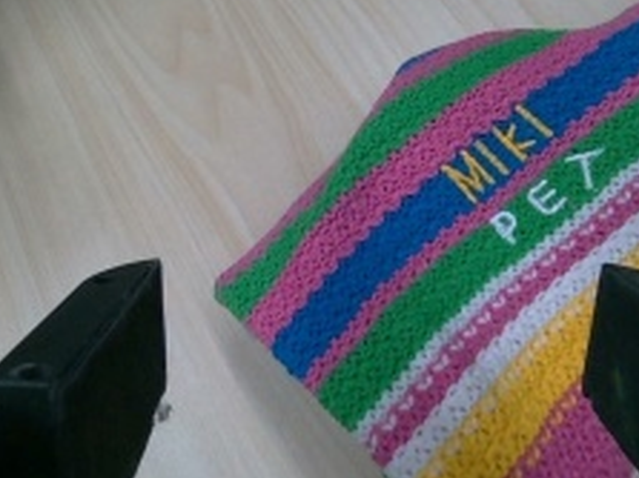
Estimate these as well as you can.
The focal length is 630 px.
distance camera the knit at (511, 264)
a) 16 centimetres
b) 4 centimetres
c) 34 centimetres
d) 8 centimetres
a)
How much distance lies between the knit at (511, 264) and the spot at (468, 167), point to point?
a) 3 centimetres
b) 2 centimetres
a)
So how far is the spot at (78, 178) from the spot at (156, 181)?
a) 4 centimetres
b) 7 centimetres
a)
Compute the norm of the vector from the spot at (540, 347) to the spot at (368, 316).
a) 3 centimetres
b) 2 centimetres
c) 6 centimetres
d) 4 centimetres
d)
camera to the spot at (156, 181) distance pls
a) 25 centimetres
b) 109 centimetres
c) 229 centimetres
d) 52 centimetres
a)
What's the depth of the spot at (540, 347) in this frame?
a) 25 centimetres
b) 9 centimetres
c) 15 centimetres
c)
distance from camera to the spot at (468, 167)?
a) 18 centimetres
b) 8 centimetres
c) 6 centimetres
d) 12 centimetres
a)
